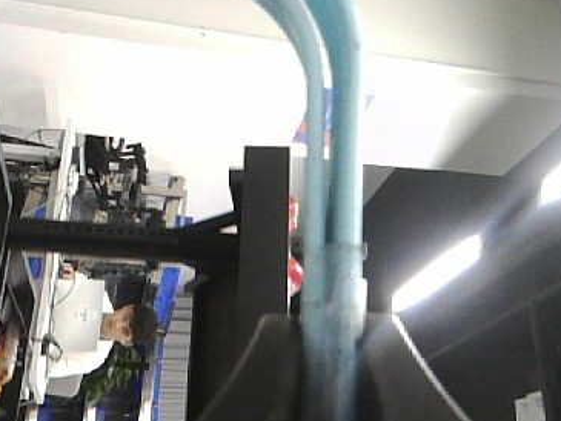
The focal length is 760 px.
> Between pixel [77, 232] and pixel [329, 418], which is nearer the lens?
pixel [329, 418]
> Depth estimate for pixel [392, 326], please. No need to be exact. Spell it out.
eleven centimetres
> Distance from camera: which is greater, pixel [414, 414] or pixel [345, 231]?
pixel [345, 231]
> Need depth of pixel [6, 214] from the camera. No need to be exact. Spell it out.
one hundred eighty centimetres
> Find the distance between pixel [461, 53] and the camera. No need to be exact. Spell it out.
three hundred seventy-two centimetres
